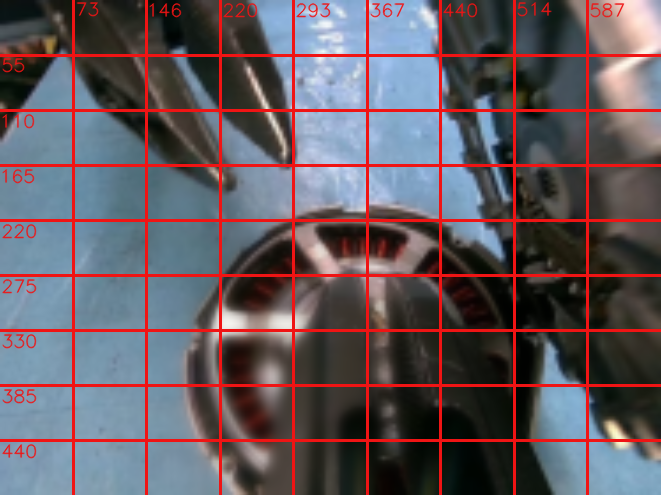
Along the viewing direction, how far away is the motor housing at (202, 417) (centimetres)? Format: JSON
{"result_cm": 10.2}

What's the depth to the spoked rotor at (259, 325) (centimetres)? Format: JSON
{"result_cm": 11.0}

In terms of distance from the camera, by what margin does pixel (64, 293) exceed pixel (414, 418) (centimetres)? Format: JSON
{"result_cm": 9.2}

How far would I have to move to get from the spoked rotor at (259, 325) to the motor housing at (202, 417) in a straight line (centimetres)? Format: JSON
{"result_cm": 2.7}

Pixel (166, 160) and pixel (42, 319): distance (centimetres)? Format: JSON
{"result_cm": 10.6}

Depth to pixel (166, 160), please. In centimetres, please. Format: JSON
{"result_cm": 8.6}

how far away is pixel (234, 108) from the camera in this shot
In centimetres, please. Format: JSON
{"result_cm": 10.0}

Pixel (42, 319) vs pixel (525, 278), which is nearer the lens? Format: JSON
{"result": "pixel (525, 278)"}

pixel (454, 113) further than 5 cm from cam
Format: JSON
{"result": true}

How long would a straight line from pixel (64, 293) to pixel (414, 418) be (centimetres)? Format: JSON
{"result_cm": 14.8}

